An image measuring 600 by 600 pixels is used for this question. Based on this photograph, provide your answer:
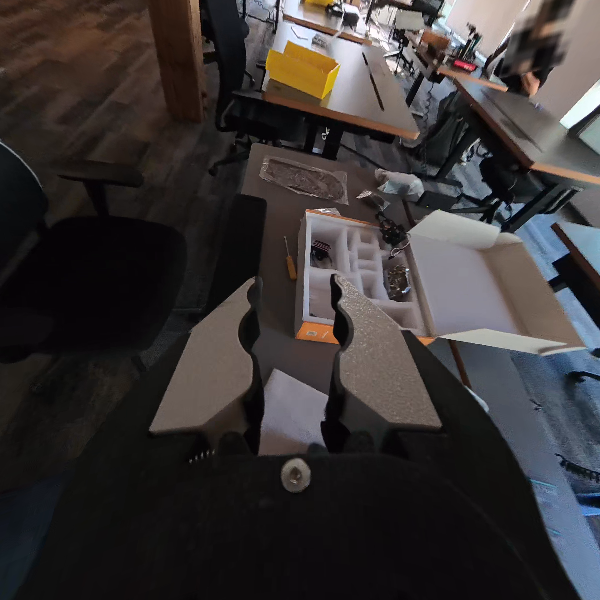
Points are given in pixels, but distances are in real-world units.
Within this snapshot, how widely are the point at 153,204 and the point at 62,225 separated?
847 mm

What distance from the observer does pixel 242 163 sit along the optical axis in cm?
203.7

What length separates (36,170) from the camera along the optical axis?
1.559 m

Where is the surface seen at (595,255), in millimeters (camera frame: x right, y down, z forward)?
(1298, -197, 1105)

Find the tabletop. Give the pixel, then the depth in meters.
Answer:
[279, 207], 0.770 meters

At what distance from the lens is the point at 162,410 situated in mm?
66

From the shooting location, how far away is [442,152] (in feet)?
8.664

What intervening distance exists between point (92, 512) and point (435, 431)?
0.246 feet

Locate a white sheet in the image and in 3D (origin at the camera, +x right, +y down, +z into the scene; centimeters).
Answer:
[292, 412], at (-1.4, 21.0, 46.9)

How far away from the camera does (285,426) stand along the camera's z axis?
45.4cm

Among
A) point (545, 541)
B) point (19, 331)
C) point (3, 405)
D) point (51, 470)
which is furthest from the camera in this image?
point (3, 405)

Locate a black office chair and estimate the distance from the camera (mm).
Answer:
[91, 276], 777 mm

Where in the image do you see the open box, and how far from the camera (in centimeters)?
[357,276], 60.0 centimeters

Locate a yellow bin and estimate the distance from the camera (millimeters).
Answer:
[302,73], 1099 millimeters

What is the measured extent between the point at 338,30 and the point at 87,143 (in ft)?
7.004

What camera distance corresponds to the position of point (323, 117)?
1.183 m

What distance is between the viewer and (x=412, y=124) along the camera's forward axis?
1.231 metres

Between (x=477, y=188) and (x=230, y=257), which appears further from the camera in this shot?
(x=477, y=188)

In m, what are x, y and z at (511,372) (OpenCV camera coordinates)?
(0.533, 0.183, 0.636)

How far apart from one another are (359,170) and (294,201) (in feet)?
1.235

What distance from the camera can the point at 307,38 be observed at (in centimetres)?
164.2

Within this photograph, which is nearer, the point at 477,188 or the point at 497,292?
the point at 497,292

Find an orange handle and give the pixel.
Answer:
(290, 259)
